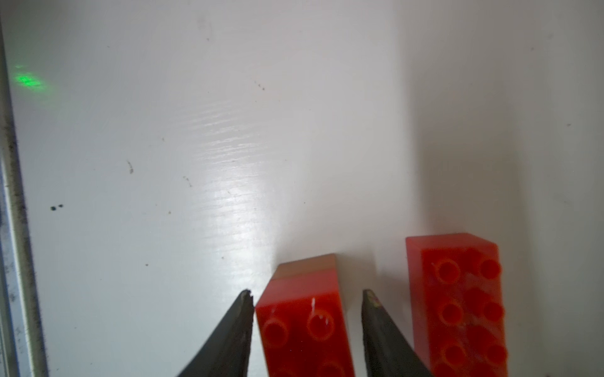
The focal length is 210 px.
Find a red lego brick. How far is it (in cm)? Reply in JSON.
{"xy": [299, 307], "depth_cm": 7.3}
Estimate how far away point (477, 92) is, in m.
0.10
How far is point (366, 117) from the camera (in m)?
0.11
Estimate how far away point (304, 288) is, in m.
0.08
